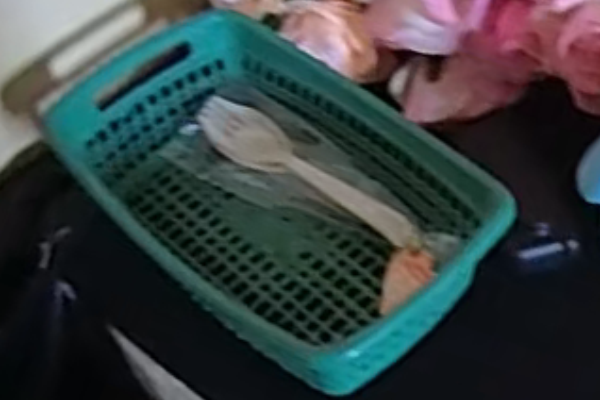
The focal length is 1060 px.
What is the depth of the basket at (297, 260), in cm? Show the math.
Endpoints: (94, 66), (444, 317)
Physical size ≈ 24.0 cm
Size in the image = √((444 - 94)² + (317 - 66)²) = 431 px
Depth = focal length · physical size / size in the image = 1060 · 24.0 / 431 = 59.0 cm
